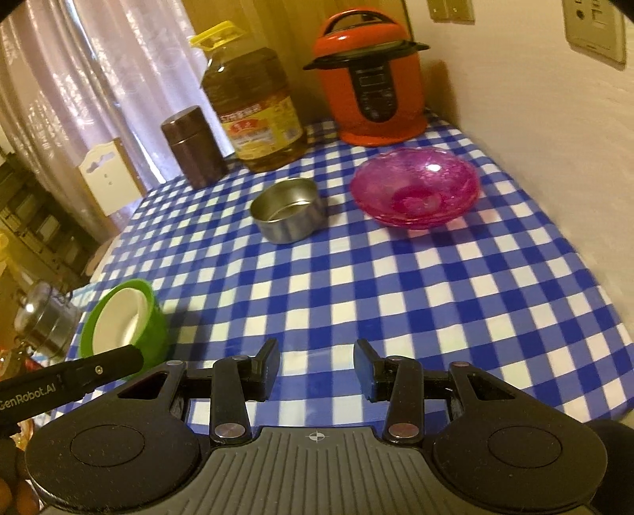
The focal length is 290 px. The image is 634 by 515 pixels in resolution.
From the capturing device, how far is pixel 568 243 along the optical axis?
28.4cm

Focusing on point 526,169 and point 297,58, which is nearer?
point 526,169

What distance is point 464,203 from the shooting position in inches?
12.54

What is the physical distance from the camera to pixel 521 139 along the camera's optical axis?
1.111 ft

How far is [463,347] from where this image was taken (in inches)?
10.21

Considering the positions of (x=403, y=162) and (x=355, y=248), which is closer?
(x=355, y=248)

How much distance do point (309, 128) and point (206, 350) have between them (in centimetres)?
61.3

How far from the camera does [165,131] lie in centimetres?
57.8

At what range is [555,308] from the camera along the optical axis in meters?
0.243

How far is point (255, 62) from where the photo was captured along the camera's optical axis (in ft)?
1.509

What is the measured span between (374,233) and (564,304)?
26.7 cm

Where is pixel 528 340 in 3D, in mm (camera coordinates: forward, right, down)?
(236, 213, 67)

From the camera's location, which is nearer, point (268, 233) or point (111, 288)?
point (268, 233)

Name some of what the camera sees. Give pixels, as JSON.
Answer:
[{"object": "pink translucent glass plates", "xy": [414, 193]}]

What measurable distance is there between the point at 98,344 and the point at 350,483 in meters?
0.435

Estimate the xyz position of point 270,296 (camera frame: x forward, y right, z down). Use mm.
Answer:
(382, -59, 29)

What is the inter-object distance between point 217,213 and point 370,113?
0.363 meters

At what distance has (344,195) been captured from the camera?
1.584ft
